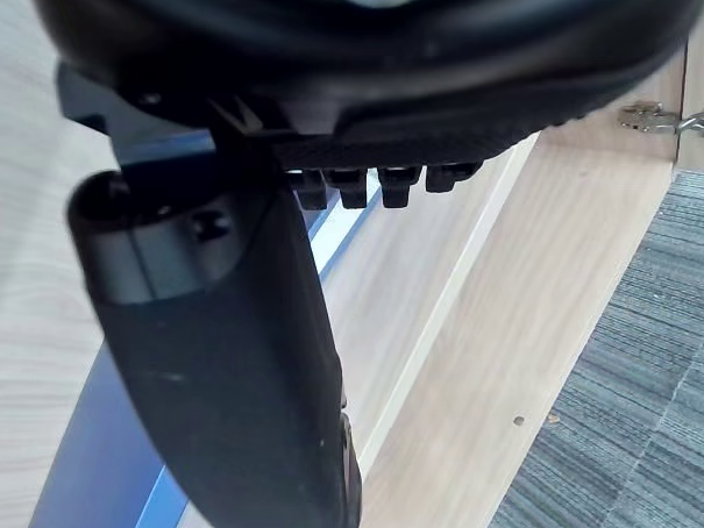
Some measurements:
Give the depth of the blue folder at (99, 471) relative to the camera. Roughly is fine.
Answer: Roughly 13 in.
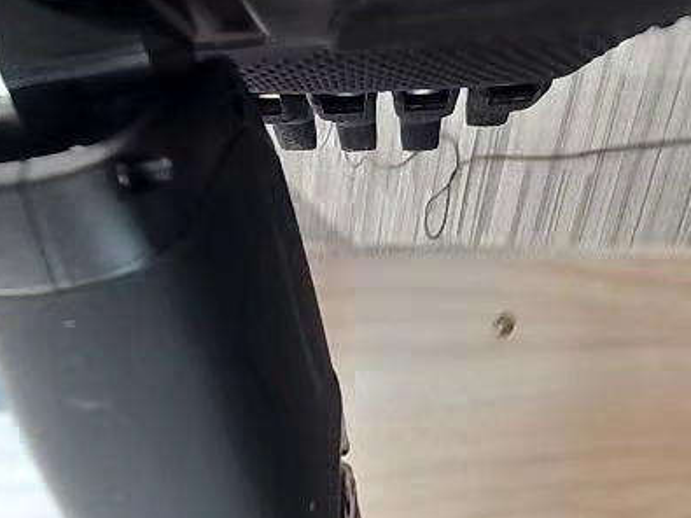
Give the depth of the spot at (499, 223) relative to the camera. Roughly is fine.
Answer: Roughly 7 in.
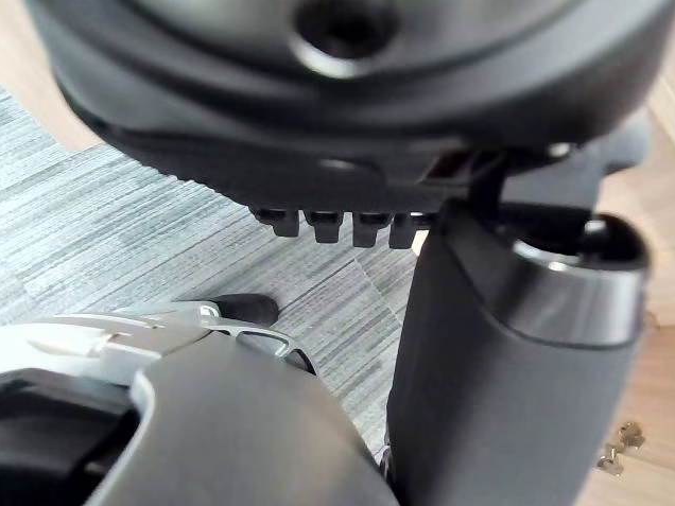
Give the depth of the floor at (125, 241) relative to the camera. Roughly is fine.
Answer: Roughly 22 in.
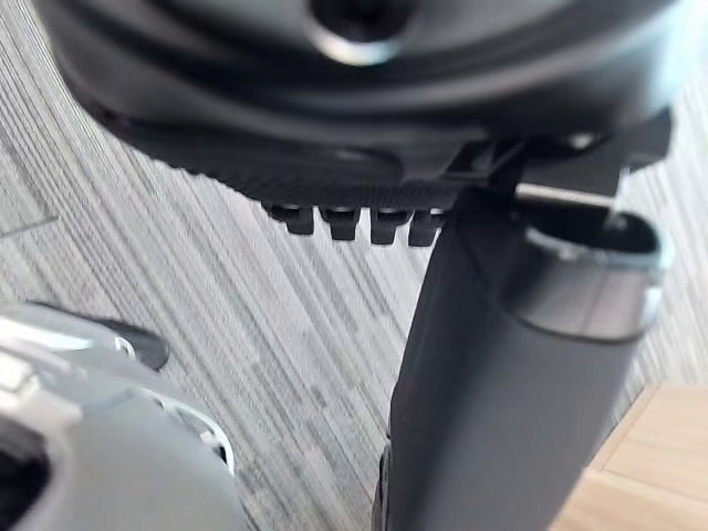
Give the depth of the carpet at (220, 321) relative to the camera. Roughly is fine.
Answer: Roughly 22 in.
